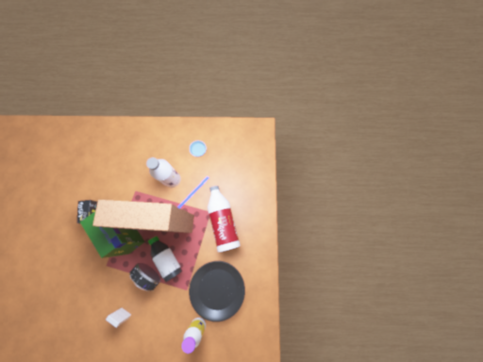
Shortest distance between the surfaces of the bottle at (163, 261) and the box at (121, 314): 13.9cm
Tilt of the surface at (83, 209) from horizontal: 0 degrees
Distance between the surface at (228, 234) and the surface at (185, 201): 19.1cm
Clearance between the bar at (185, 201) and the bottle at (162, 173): 5.2cm
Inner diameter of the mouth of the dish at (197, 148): 5.3cm
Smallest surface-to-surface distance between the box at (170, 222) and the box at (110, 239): 1.1cm
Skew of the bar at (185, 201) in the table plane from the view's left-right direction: 48 degrees
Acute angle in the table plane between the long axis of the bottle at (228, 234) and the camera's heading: 14 degrees
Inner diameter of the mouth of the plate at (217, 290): 15.8cm
